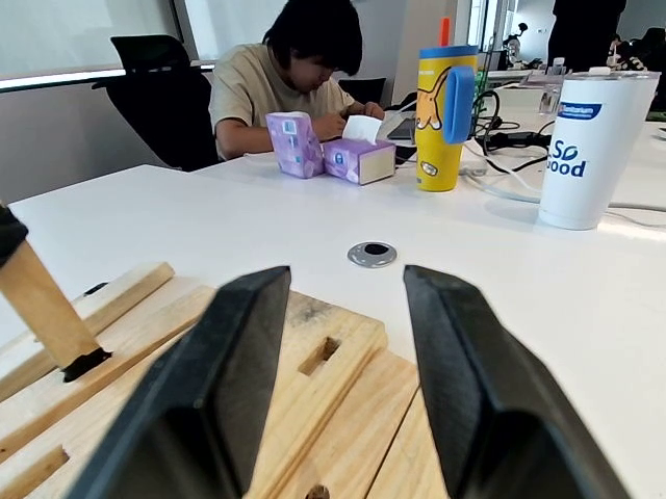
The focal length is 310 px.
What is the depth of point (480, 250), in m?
0.367
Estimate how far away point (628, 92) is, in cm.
30.2
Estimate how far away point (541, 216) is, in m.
0.418
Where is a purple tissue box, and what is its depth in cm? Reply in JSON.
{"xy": [359, 161], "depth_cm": 57.2}
